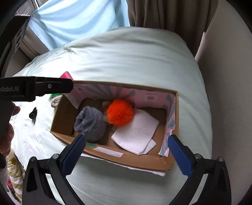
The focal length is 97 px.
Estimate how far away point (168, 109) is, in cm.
22.2
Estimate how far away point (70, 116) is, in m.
0.264
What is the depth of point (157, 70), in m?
0.318
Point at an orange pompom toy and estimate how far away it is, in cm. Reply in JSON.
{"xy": [119, 112], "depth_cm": 21.6}
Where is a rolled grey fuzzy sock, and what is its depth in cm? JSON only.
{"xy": [89, 124], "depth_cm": 20.9}
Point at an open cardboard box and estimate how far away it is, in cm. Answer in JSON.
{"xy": [141, 160], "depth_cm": 17.0}
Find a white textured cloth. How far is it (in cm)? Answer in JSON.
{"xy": [136, 134], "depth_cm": 22.5}
